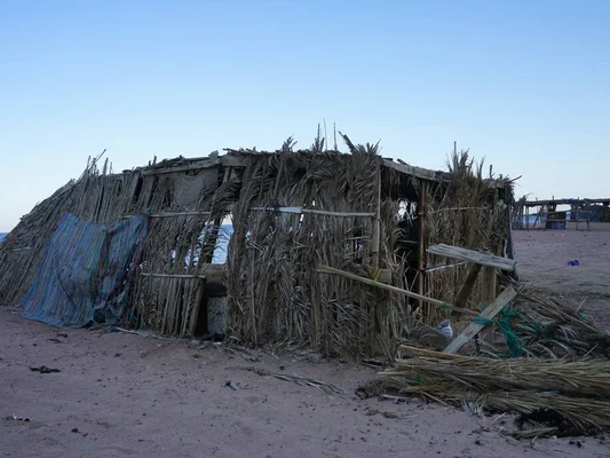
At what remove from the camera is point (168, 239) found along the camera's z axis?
7.23 metres

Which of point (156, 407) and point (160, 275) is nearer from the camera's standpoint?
point (156, 407)

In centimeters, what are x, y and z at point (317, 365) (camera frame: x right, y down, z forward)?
(13, 143, 588)

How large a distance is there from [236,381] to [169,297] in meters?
2.07

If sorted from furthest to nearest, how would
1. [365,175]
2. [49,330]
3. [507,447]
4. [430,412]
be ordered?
[49,330] → [365,175] → [430,412] → [507,447]

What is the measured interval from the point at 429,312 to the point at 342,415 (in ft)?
10.9

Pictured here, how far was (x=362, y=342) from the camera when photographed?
6011mm

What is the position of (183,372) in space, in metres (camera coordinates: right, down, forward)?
(-1.23, 1.45, 5.67)

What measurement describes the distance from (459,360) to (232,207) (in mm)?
3313

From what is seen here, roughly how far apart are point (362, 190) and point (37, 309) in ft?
17.8

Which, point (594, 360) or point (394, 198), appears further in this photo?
point (394, 198)

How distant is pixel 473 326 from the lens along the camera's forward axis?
201 inches

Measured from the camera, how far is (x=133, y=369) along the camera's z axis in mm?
5789

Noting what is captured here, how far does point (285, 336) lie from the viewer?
20.9 feet

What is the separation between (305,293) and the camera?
6250 mm

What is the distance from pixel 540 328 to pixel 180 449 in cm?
345

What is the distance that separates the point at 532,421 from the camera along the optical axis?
4.16m

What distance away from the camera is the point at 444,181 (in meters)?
7.93

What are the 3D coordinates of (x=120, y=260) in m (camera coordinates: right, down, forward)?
(-2.52, 0.43, 7.66)

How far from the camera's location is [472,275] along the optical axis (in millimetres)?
5339

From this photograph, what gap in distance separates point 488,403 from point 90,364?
13.1 ft

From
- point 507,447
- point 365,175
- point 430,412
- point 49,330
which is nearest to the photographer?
point 507,447

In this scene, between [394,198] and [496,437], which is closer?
[496,437]
